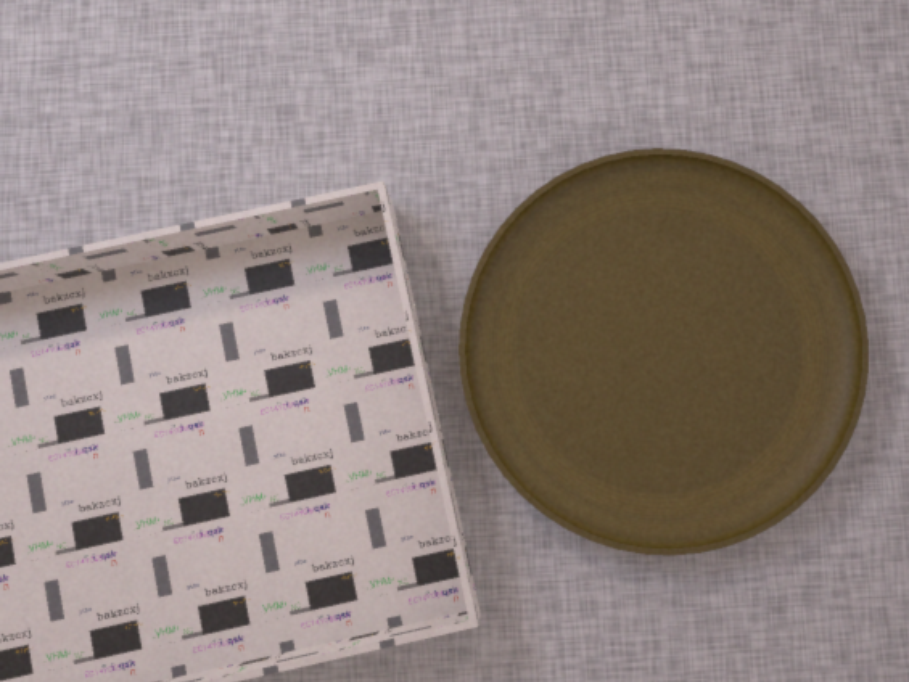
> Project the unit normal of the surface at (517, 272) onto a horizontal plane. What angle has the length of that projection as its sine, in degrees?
17
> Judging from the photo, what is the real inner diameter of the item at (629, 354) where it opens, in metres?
0.207
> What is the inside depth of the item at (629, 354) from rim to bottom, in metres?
0.016
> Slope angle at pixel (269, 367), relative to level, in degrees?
0
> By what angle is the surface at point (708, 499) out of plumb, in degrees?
75
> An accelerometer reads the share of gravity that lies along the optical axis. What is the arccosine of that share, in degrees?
8
